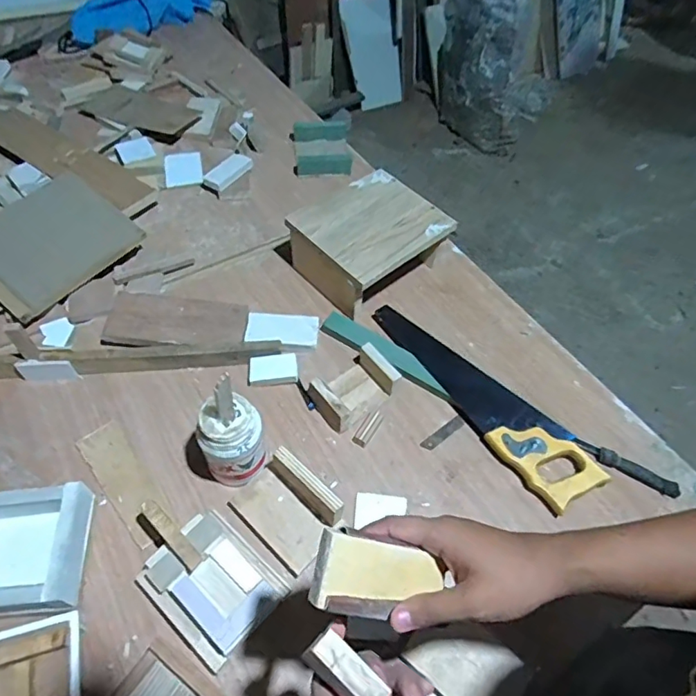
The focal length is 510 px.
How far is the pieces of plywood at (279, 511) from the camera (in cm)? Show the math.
Edge pixels: (238, 491), (312, 561)
True span ~ 12.8 cm
Span in pixels = sqrt((312 - 238)**2 + (561 - 491)**2) = 102 px
Depth = focal length * true span / span in pixels = 510 * 12.8 / 102 = 64.0 cm
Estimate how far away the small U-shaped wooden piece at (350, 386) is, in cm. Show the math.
Edge pixels: (319, 413), (391, 365)
True span ~ 12.9 cm
Span in pixels = sqrt((391 - 319)**2 + (413 - 365)**2) = 87 px
Depth = focal length * true span / span in pixels = 510 * 12.9 / 87 = 75.6 cm
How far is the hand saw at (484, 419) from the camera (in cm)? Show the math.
Edge pixels: (385, 307), (577, 497)
True span ~ 41.2 cm
Span in pixels = sqrt((577 - 385)**2 + (497 - 307)**2) = 270 px
Depth = focal length * true span / span in pixels = 510 * 41.2 / 270 = 77.8 cm
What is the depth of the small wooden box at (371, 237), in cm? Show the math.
Edge pixels: (304, 278), (414, 191)
True span ~ 24.4 cm
Span in pixels = sqrt((414 - 304)**2 + (278 - 191)**2) = 140 px
Depth = focal length * true span / span in pixels = 510 * 24.4 / 140 = 88.9 cm
